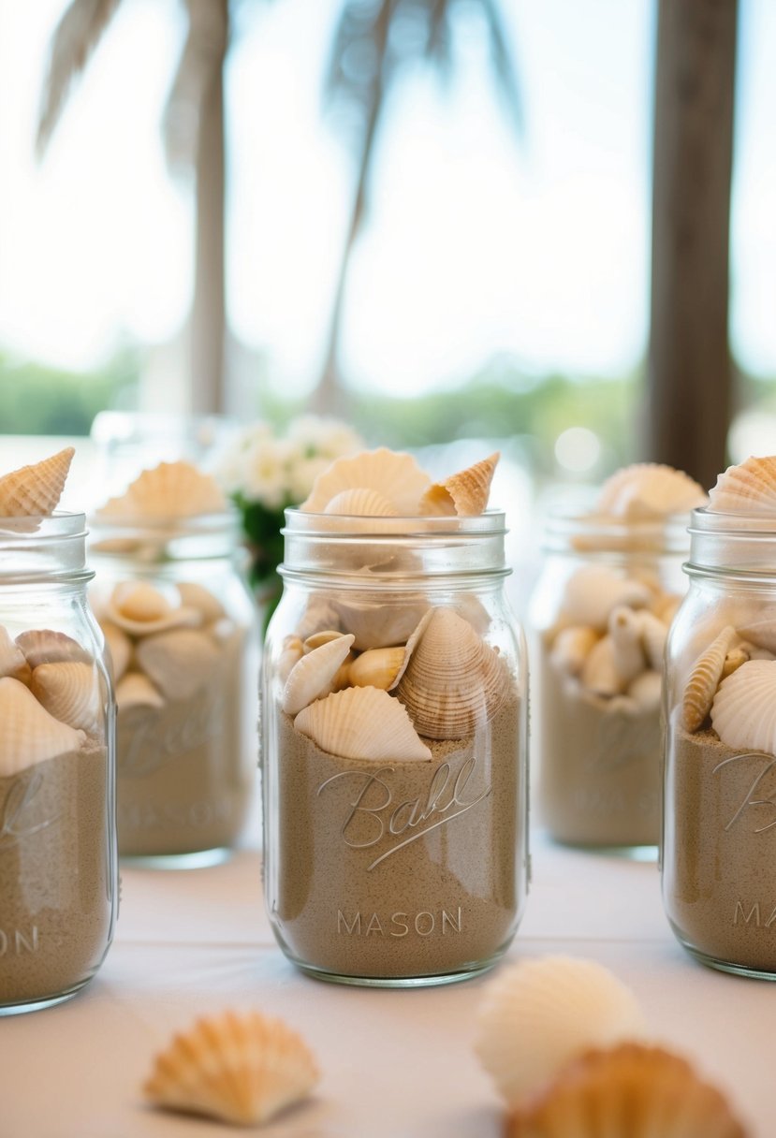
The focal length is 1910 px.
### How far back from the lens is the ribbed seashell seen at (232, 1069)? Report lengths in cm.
49.1cm

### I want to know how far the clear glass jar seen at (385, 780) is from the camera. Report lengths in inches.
23.0in

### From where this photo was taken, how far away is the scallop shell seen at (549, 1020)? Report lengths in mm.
492mm

